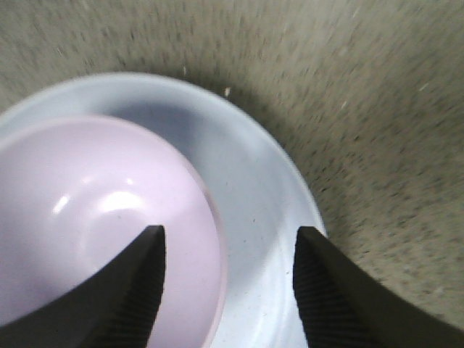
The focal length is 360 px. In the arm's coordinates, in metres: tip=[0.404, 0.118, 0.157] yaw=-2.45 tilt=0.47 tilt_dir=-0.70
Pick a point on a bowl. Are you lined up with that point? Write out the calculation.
Bowl: pixel (85, 181)
Where the gripper would land: (243, 232)
Offset right in the picture ≈ -0.089 m
Offset up in the picture ≈ 0.026 m
Picture right, in the arm's axes = (cos(yaw), sin(yaw)) = (cos(-2.45), sin(-2.45)) = (-0.770, -0.638)
Picture up, in the arm's axes = (-sin(yaw), cos(yaw)) = (0.638, -0.770)
Move = offset right × picture right + offset up × picture up = -0.089 × (-0.770, -0.638) + 0.026 × (0.638, -0.770) = (0.085, 0.037) m
New position = tip + move = (0.404, 0.118) + (0.085, 0.037) = (0.489, 0.155) m
Distance to move = √(0.085² + 0.037²) = 0.093 m
Lined up (within 0.02 m)? 0.093 ≥ 0.02, so no
